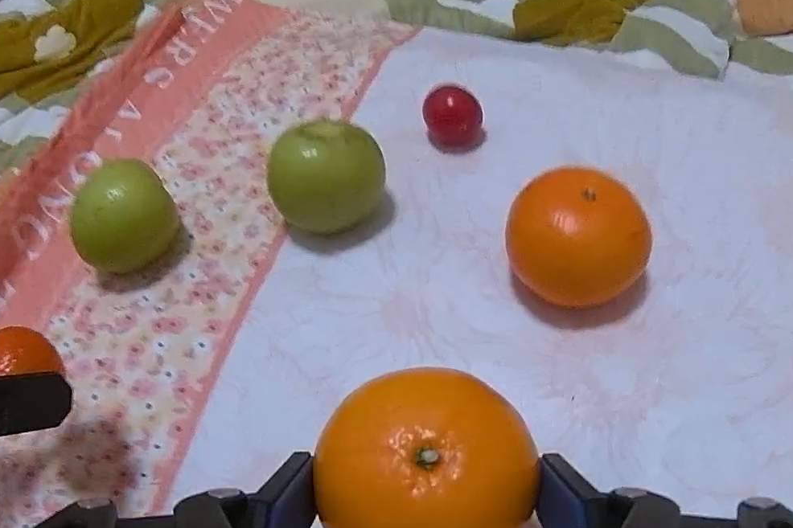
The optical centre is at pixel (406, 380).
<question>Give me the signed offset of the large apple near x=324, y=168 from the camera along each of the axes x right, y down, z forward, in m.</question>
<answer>(-0.040, -0.064, 0.241)</answer>
